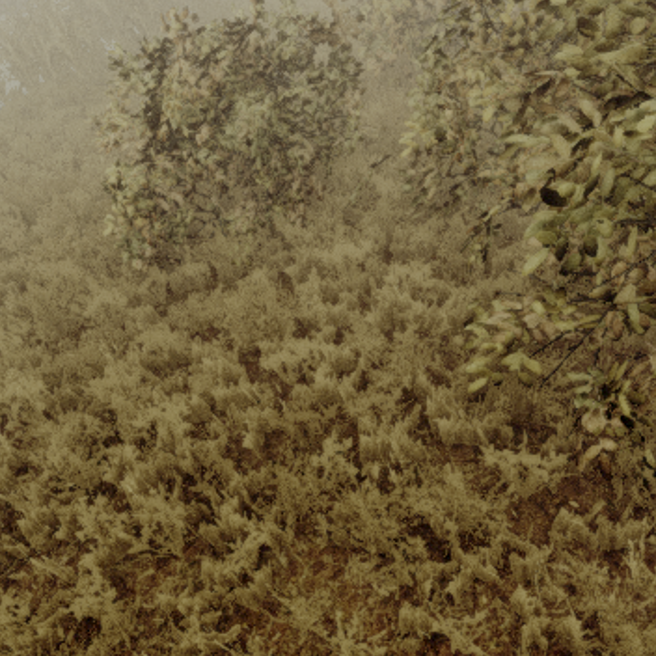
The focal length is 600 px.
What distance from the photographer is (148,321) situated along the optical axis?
673 cm

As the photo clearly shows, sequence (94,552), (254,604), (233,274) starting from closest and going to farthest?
(254,604)
(94,552)
(233,274)

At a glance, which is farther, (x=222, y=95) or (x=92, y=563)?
(x=222, y=95)

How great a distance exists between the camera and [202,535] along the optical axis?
4649 mm

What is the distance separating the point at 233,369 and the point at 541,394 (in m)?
2.65

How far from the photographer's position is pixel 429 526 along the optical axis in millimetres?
4517

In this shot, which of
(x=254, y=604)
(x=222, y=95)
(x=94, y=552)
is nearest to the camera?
(x=254, y=604)

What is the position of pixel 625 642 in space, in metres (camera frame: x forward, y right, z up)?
(3.37, 1.54, -1.65)

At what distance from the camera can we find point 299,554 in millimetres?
4498

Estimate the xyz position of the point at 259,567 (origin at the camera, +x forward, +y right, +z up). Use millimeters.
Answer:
(4466, -530, -1794)

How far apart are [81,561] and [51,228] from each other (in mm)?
5564

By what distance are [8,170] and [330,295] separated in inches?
266

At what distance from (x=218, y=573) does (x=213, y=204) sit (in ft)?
15.0

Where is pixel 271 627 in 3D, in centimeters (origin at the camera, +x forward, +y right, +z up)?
(414, -41, -207)

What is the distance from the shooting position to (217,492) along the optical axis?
4.87m

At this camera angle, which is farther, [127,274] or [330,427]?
[127,274]

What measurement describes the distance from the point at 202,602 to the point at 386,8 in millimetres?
8338

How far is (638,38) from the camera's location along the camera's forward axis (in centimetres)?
442

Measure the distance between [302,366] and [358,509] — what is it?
1836 mm

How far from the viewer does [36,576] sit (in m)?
4.67

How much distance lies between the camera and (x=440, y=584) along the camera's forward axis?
165 inches

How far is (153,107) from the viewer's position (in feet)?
21.1

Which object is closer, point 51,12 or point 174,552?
point 174,552
